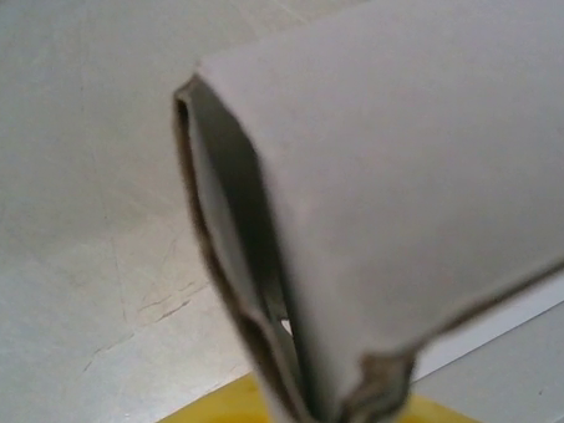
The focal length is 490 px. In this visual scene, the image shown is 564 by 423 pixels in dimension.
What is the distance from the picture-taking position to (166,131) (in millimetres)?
128

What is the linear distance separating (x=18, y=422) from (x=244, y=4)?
12.3 centimetres

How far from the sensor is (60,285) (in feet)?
0.41

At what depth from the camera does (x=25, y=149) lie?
0.390ft

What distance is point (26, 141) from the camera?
0.389 ft

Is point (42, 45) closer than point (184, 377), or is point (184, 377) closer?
point (42, 45)

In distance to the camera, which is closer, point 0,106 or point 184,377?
point 0,106

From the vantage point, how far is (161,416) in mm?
140

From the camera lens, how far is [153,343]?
0.446 ft

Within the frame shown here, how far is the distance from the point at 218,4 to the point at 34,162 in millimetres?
60

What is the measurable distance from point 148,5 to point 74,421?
109 millimetres

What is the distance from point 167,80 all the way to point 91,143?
25 mm

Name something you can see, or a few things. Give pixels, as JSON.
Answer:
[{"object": "paper box", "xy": [479, 132]}]

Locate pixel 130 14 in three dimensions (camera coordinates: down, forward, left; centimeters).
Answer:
(-4.8, 12.1, 3.7)

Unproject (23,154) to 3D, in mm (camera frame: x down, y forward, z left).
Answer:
(-13, 119, 61)

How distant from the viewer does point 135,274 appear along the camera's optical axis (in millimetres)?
131

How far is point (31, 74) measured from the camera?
11.7 centimetres
